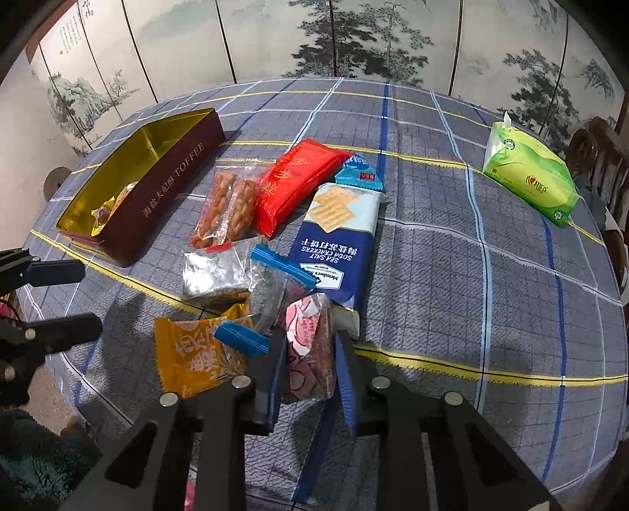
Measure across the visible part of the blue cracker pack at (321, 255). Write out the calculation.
Actual size: about 5.5 cm
Edges: (290, 250), (370, 264)
Size in pixels = sqrt((370 - 290)^2 + (264 - 250)^2) = 81 px
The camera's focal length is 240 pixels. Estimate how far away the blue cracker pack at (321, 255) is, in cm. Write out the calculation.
Distance = focal length * actual size / size in pixels = 240 * 5.5 / 81 = 16.3 cm
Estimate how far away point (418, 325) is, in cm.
14.5
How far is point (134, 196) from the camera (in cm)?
17.8
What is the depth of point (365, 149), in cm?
24.8
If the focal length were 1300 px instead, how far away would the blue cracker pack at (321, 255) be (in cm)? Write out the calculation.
Distance = focal length * actual size / size in pixels = 1300 * 5.5 / 81 = 88.3 cm
